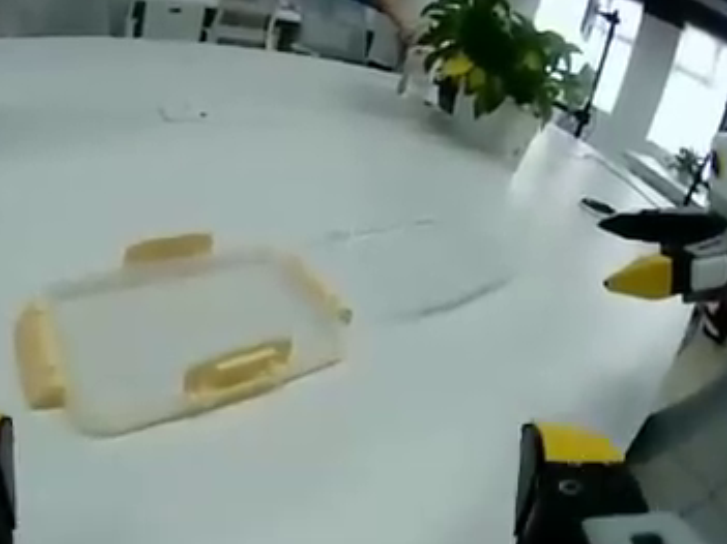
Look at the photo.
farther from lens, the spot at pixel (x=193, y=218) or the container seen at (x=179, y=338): The spot at pixel (x=193, y=218).
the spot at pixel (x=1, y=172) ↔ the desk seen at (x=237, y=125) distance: 323 millimetres.
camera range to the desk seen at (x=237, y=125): 544 millimetres.
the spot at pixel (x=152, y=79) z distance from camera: 615 millimetres.
